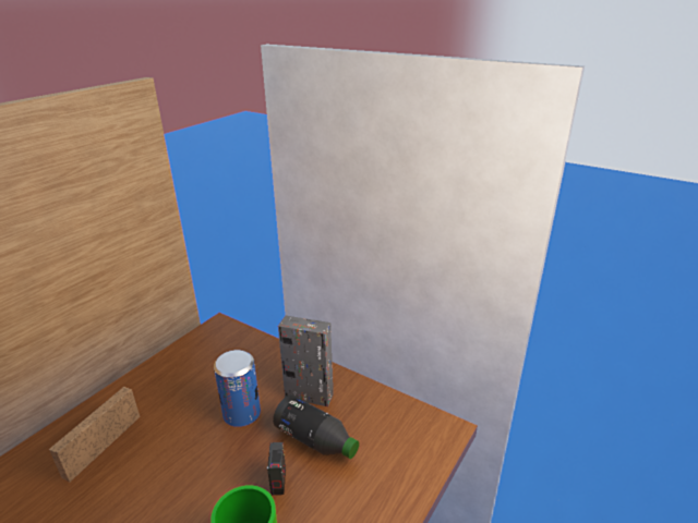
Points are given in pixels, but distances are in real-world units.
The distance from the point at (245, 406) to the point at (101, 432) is 9.2 inches.
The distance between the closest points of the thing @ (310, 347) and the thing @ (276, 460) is 5.6 inches.
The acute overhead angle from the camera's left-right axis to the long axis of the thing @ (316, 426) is 35°.
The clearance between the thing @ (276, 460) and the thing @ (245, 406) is 4.1 inches.
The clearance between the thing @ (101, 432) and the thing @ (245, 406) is 5.8 inches.
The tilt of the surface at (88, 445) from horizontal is 90°.
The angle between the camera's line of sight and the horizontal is 29°.
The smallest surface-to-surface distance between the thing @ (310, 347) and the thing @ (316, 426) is 1.1 inches.
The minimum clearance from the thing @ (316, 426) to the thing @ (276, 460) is 1.6 inches.
